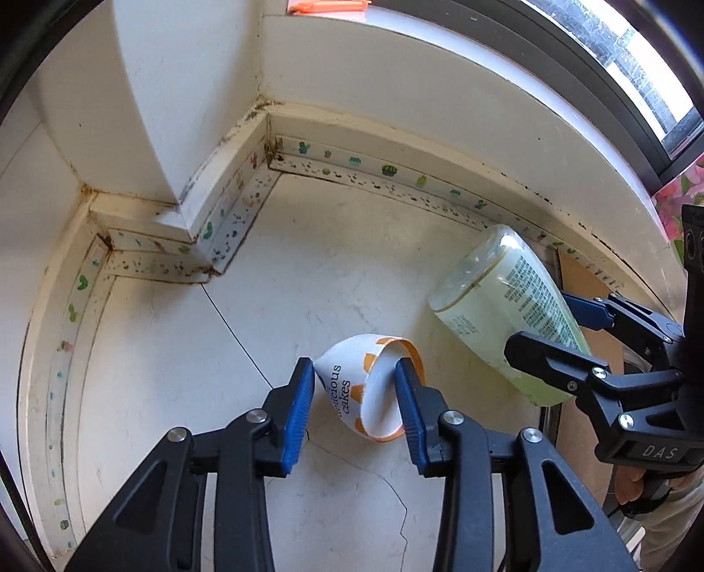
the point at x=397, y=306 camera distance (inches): 6.4
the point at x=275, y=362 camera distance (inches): 5.5
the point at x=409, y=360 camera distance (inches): 4.6
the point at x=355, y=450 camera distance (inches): 5.2
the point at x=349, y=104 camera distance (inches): 5.8
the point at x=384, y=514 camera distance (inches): 4.7
